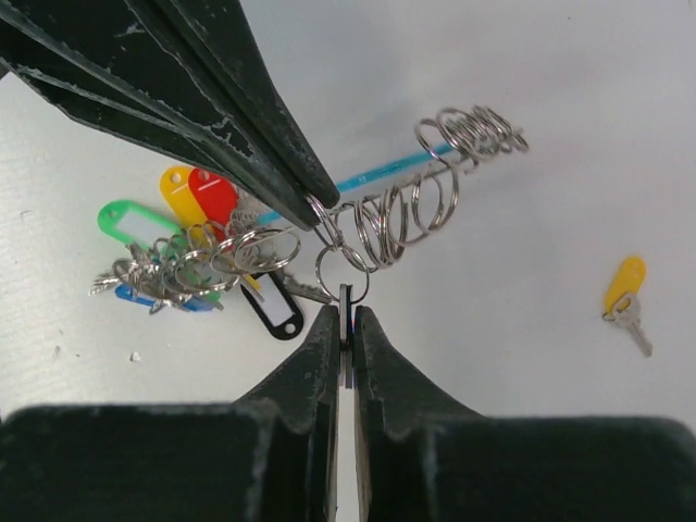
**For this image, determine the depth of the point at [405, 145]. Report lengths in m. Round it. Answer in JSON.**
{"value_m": 0.30}

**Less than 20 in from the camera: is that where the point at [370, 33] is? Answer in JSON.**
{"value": true}

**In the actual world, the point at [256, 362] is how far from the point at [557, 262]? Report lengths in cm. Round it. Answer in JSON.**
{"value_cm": 21}

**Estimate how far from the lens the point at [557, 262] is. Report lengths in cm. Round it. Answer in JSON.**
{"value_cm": 32}

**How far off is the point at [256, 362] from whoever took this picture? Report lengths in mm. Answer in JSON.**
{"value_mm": 273}

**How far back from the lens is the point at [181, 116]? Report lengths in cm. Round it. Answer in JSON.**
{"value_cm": 10}

